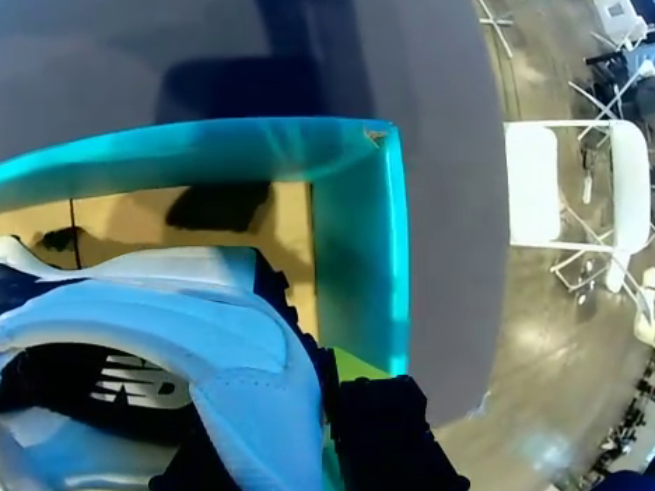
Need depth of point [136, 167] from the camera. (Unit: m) 0.115 m
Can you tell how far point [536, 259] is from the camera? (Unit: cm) 143.6 cm
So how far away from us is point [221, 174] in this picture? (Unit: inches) 7.0 in
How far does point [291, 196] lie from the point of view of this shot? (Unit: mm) 233 mm
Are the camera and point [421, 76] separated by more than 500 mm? no
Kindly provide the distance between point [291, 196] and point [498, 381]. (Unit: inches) 75.3 in
